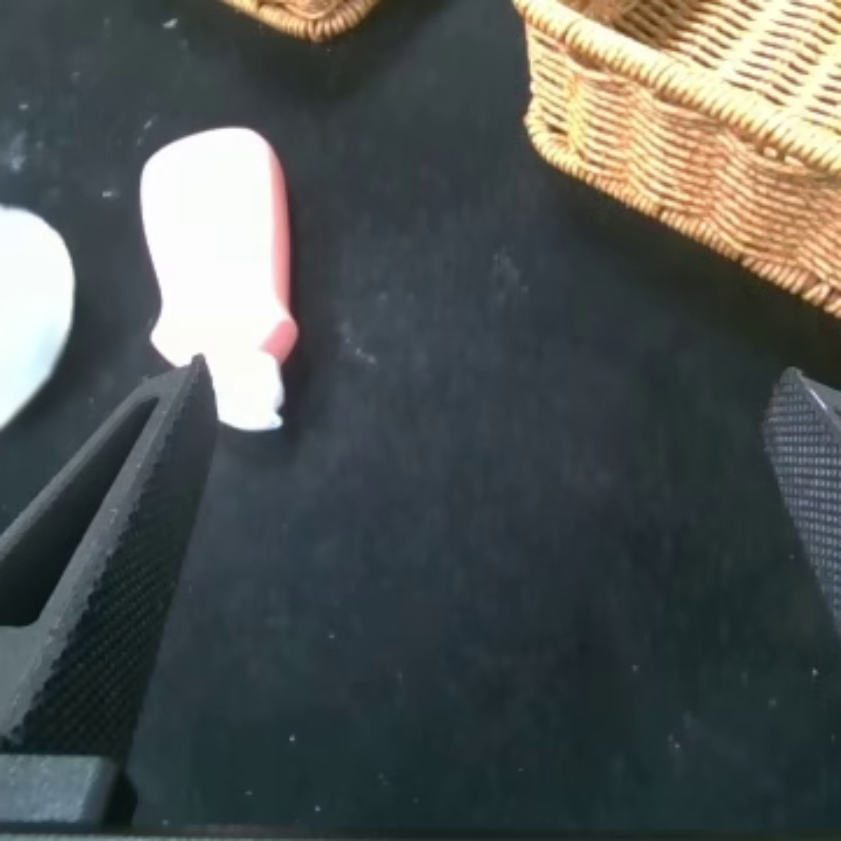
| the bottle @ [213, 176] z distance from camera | 27.9 centimetres |
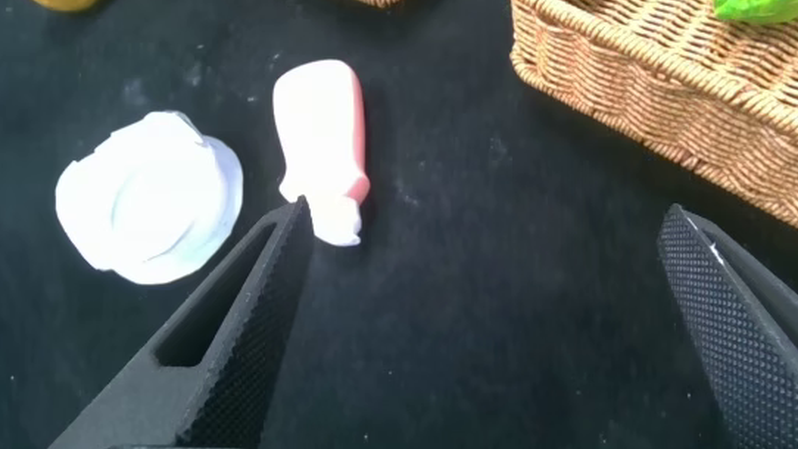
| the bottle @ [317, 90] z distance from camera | 28.6 centimetres |
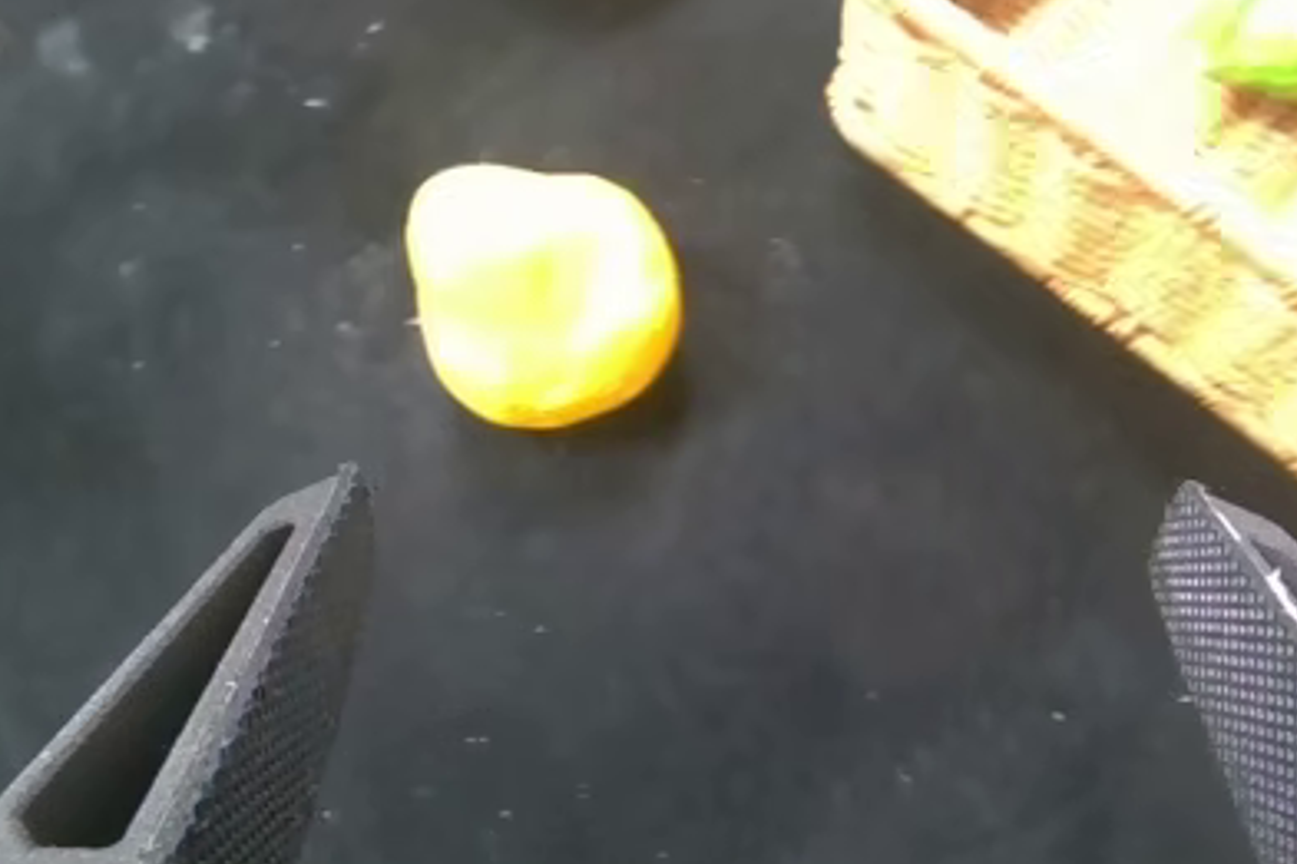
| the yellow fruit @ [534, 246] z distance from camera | 28.3 centimetres |
